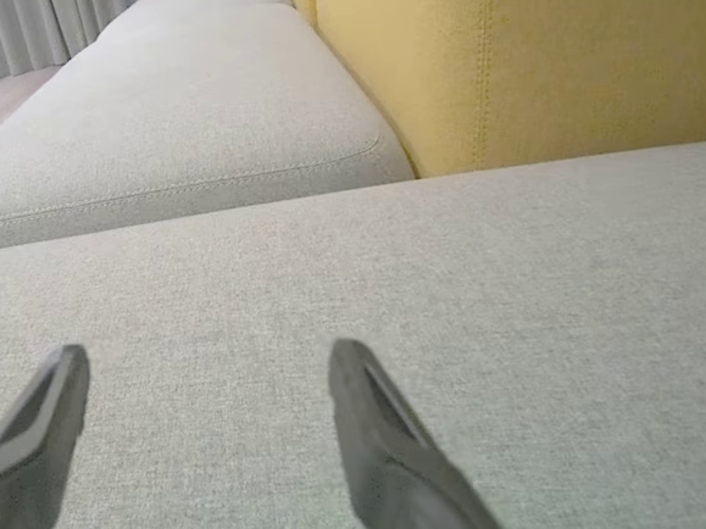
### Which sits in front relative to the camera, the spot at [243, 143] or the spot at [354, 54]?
The spot at [243, 143].

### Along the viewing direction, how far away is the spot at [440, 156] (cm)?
~61.7 cm.

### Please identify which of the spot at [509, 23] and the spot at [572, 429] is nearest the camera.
The spot at [572, 429].

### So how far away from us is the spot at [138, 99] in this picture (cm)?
~74.0 cm.

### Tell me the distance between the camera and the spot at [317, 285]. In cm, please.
~30.0 cm.

